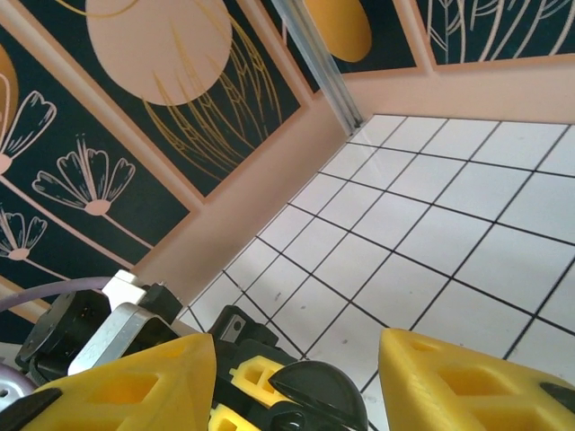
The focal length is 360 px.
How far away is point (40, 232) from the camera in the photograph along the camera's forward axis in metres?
0.62

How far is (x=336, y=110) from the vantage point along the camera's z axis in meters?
0.87

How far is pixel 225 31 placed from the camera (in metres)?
0.69

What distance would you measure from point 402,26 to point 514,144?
10.51 inches

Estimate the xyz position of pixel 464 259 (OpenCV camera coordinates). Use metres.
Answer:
(0.231, 0.053, 0.461)

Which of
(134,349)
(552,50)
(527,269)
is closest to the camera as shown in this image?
(134,349)

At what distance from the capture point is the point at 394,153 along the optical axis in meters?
0.69

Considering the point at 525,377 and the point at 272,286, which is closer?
the point at 525,377

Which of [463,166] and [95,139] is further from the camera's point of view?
[95,139]

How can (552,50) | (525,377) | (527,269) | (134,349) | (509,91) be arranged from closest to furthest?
(525,377) → (134,349) → (527,269) → (552,50) → (509,91)

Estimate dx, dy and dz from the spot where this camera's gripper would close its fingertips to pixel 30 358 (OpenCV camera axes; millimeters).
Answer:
(-168, 56, 135)

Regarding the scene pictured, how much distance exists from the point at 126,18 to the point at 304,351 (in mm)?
623

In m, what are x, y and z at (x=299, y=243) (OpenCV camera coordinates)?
(0.023, 0.046, 0.667)

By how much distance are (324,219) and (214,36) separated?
1.366 ft

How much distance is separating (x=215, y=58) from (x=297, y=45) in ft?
0.63

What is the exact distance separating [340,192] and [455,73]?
0.28 m

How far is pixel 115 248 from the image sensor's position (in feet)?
2.28

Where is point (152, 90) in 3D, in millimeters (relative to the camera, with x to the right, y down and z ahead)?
(-251, -240, 657)

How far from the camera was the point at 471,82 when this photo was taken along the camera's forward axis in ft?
1.91

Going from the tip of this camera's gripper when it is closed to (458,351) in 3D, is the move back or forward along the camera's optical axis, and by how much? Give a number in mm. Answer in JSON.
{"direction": "back", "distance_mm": 18}

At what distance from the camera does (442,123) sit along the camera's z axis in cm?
67.4

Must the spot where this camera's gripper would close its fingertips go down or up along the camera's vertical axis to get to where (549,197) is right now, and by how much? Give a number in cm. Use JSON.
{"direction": "up", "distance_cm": 6.3}

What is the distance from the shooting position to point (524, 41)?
1.563 ft

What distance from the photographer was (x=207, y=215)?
775 mm

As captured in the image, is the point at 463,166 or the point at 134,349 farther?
the point at 463,166

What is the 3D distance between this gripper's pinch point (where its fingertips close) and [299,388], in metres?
0.08
